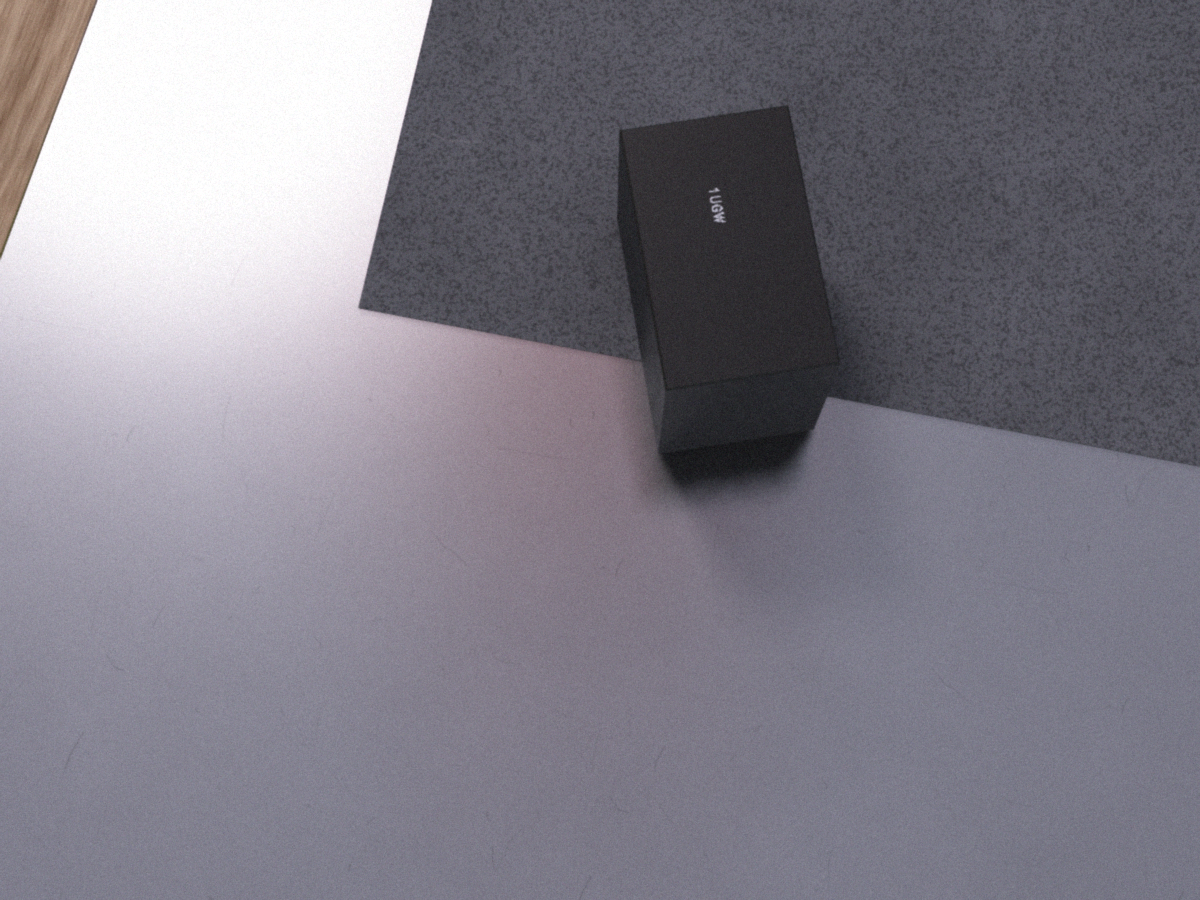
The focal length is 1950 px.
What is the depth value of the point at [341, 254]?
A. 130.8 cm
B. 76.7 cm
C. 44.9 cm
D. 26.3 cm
B. 76.7 cm
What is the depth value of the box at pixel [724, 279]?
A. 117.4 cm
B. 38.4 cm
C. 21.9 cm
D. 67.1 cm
D. 67.1 cm
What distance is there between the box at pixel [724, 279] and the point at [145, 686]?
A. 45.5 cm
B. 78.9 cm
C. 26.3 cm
C. 26.3 cm
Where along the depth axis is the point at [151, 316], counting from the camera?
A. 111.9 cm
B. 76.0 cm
B. 76.0 cm
